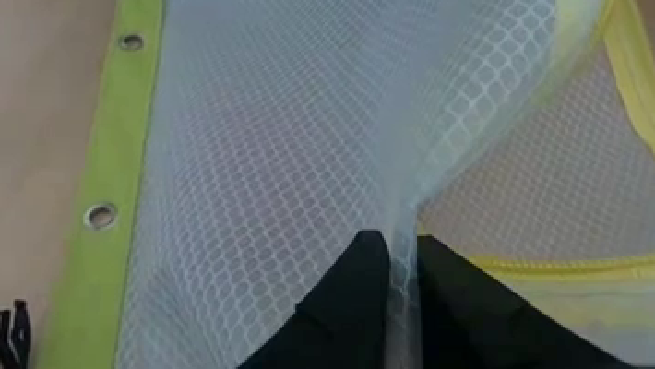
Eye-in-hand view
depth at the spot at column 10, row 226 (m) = 0.244
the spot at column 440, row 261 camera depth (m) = 0.087
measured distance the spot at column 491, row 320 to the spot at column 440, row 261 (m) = 0.019
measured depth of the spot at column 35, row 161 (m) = 0.265
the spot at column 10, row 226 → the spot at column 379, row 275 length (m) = 0.212
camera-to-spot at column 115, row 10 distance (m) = 0.329
